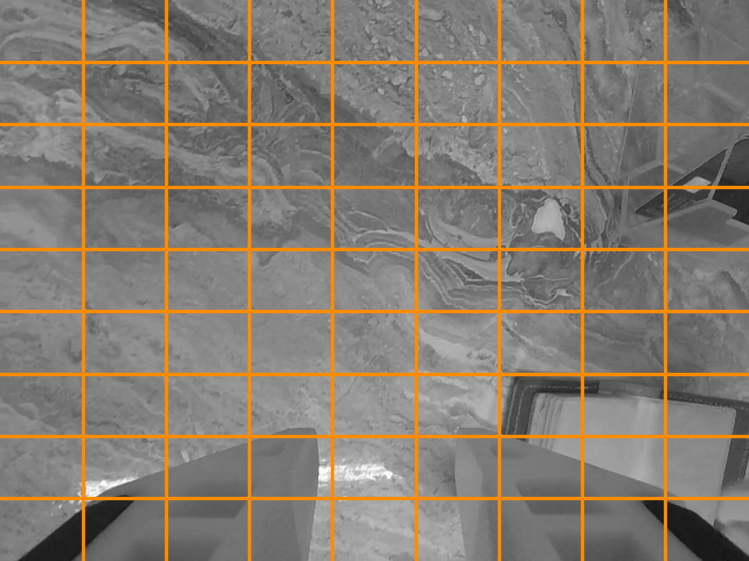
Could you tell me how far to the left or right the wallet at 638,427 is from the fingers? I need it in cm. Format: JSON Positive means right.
{"right_cm": 13.5}
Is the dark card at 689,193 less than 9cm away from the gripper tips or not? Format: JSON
{"answer": false}
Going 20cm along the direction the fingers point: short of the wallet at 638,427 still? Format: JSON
{"answer": false}
